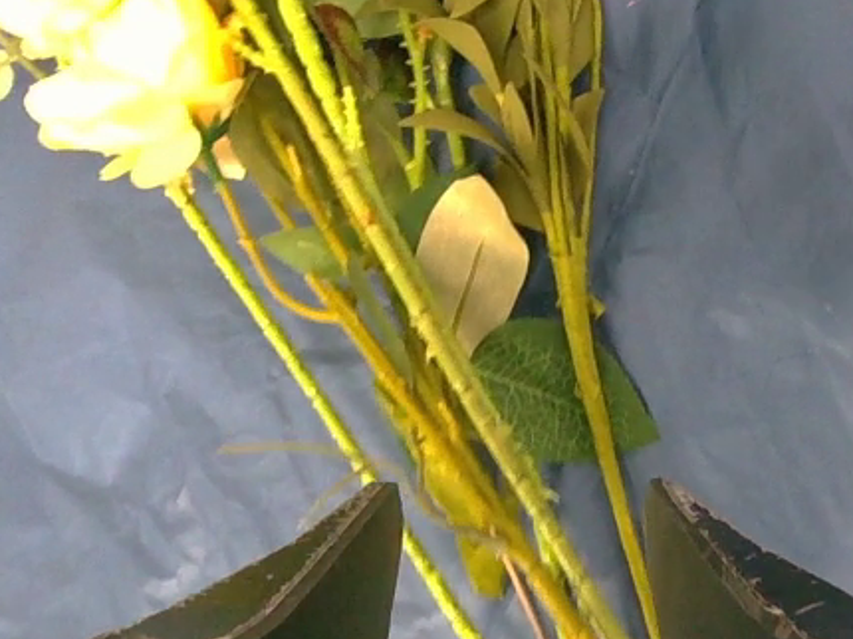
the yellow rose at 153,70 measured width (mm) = 48
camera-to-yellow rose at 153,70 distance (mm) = 190
